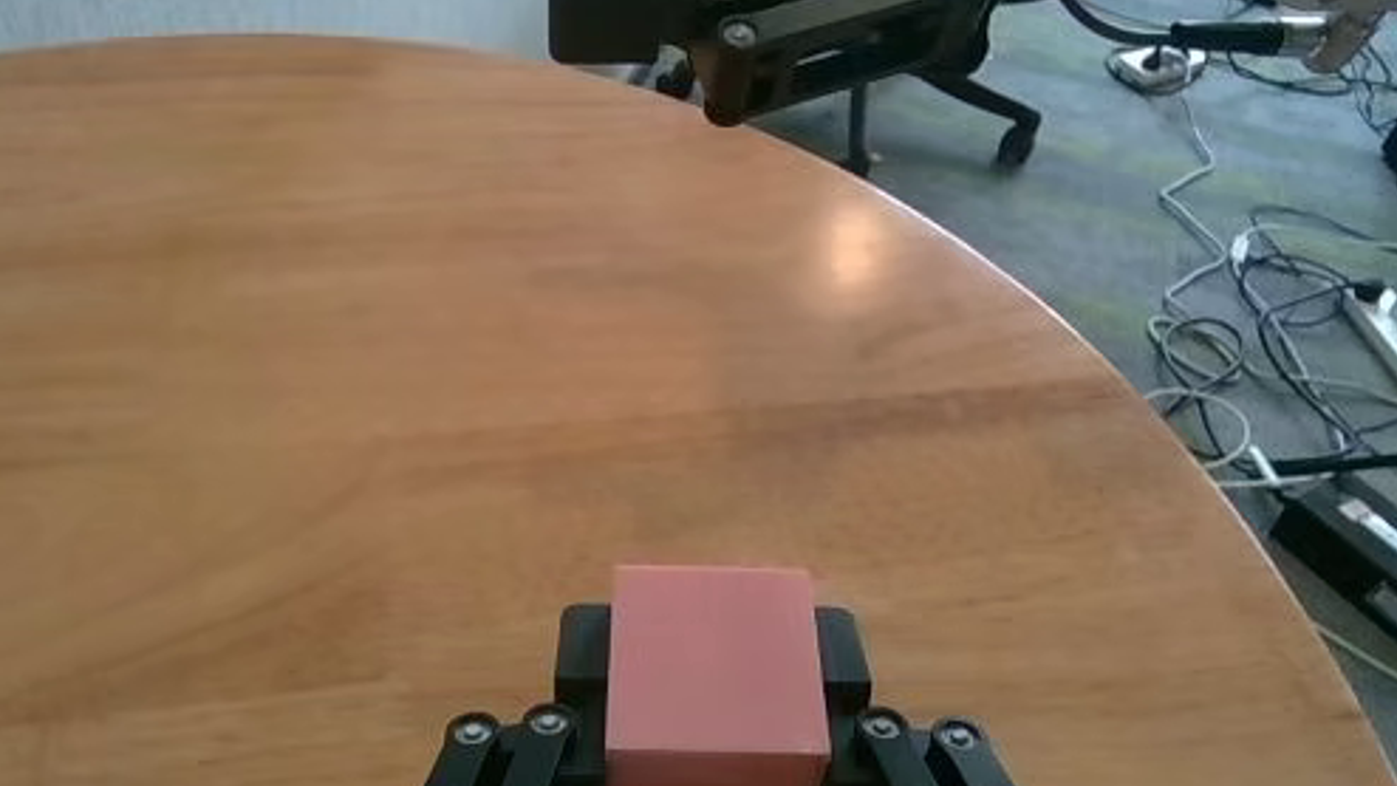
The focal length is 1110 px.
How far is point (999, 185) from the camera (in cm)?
163.7
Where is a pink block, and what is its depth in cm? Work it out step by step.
Location: (716, 705)
Opposite edges: (609, 701), (824, 706)
Apparent span = √((824 − 609)² + (706 − 701)²) = 215 px
True span ≈ 2.8 cm
Depth = focal length × true span / apparent span = 1110 × 2.8 / 215 = 14.5 cm
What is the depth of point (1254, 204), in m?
1.663
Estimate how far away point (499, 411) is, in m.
0.322
